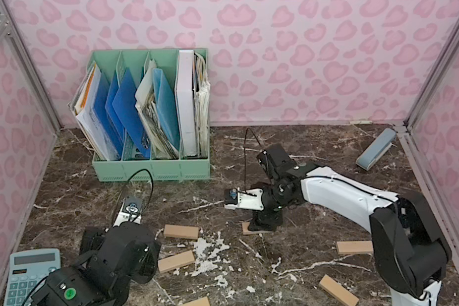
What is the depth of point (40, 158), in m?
1.194
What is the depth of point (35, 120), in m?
1.154
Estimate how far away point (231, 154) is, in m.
1.161
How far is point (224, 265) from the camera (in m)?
0.927
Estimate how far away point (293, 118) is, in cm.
126.2
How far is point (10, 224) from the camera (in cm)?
101.8
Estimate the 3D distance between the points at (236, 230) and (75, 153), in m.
0.571
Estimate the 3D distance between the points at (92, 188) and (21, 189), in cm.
20.8
